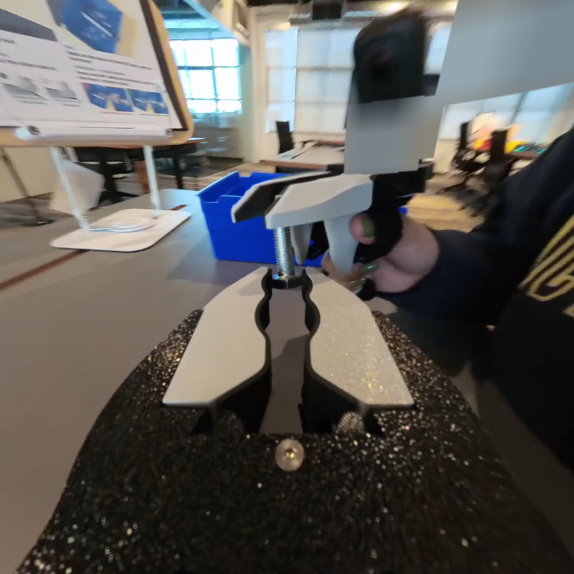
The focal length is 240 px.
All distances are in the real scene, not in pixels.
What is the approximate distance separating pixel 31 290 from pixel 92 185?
257.0 centimetres

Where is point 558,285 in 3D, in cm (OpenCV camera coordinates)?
(19.0, -0.1, 16.9)

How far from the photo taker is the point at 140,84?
421 mm

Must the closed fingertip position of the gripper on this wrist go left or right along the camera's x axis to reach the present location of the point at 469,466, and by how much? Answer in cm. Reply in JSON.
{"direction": "right", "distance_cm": 3.9}

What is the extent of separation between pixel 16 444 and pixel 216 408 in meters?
0.203

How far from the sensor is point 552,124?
15.110 feet

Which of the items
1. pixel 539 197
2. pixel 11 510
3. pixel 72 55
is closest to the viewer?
pixel 11 510

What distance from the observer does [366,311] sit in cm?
9.5

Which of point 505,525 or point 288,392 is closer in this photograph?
point 505,525

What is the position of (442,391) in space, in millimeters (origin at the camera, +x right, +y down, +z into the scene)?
(43, 29, 66)

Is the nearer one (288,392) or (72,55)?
(288,392)

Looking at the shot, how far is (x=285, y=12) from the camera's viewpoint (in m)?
4.773

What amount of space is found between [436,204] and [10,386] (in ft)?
14.673

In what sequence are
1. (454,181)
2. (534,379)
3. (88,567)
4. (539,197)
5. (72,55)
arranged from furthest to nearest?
(454,181) → (72,55) → (539,197) → (534,379) → (88,567)

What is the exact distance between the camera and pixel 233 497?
4.4 centimetres

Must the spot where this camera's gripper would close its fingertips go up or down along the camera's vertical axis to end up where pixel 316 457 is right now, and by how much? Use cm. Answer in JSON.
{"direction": "down", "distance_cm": 4.4}

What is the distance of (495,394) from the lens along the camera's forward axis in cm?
20.4

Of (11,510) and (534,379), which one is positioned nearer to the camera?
(11,510)

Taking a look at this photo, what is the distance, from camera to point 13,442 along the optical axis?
0.161 metres

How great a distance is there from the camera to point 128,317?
26.9 centimetres

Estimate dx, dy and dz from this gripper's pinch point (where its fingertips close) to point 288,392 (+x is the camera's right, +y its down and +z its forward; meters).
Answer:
(0.001, 0.097, 0.055)

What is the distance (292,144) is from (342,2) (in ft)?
9.749

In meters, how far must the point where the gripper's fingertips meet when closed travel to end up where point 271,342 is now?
0.122

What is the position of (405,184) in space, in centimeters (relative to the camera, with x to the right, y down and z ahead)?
(6.5, -5.6, 13.1)

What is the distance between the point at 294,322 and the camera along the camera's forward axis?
0.273 m

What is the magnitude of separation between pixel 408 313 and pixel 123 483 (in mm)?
311

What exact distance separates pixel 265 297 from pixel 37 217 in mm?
3430
